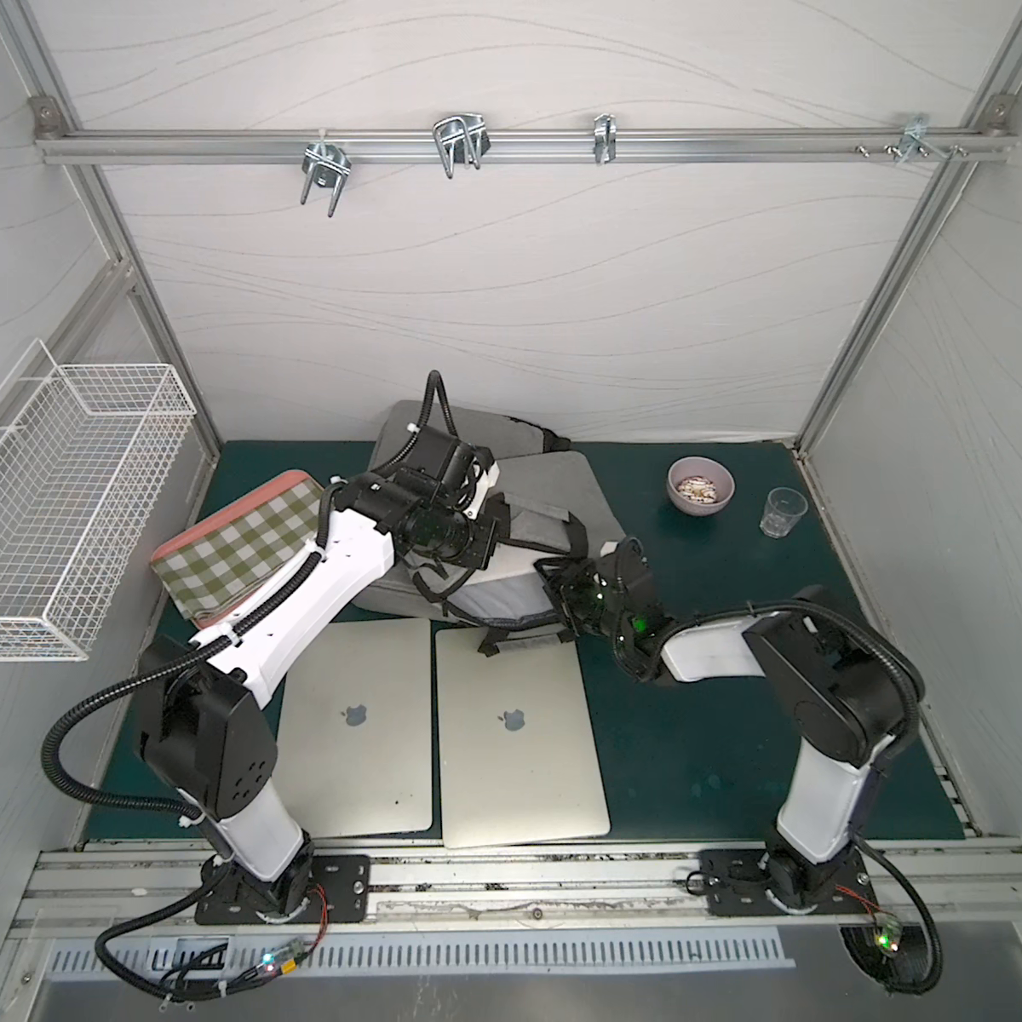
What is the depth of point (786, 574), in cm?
108.6
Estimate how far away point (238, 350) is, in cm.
109.4
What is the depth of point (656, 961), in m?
0.717
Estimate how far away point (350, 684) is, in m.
0.916
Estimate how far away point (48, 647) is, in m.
0.586
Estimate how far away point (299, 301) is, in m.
1.020
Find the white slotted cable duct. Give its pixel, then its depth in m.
(415, 955), 0.718 m
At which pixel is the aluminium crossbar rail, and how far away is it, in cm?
(47, 146), 78.3 cm
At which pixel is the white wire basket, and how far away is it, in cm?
(19, 543), 69.7 cm
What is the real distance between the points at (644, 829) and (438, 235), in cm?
87.4
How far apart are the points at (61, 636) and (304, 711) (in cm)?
39.2
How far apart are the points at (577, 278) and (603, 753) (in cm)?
71.5
